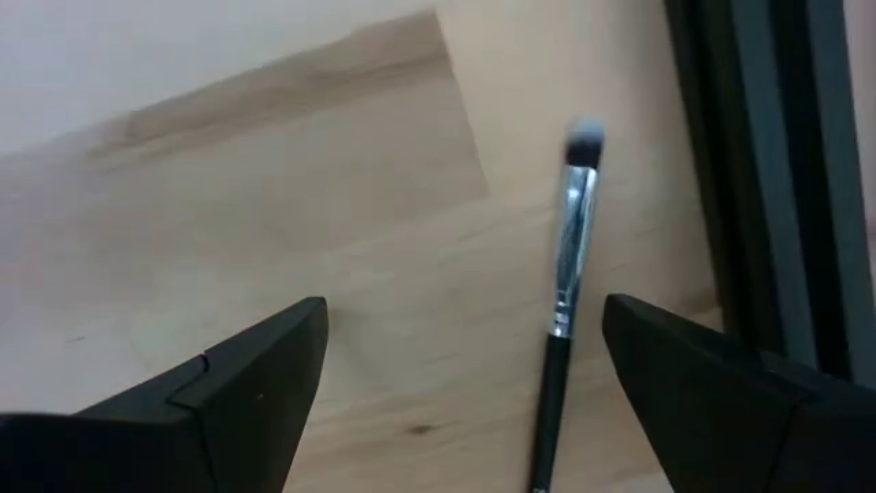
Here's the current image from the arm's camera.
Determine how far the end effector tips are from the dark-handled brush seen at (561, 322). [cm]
2.3 cm
